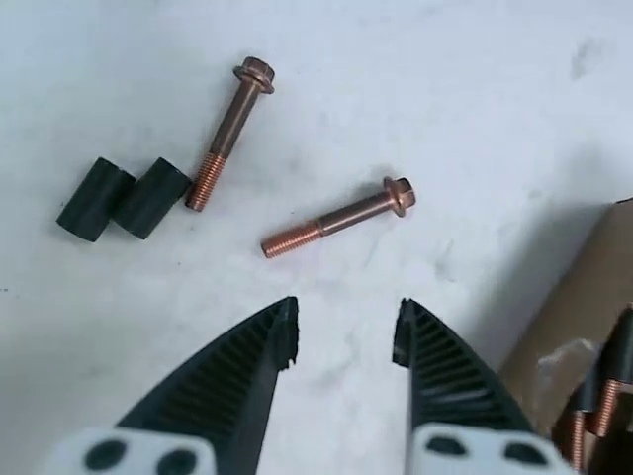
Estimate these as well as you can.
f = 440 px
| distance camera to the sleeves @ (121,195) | 0.19 meters. |
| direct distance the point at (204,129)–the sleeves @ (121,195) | 0.05 meters. |
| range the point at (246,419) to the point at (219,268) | 0.12 meters. |
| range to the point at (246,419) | 0.09 meters. |
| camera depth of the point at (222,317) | 0.20 meters. |
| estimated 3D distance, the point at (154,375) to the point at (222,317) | 0.04 meters. |
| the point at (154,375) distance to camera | 0.20 meters. |
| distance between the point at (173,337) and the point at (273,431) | 0.06 meters. |
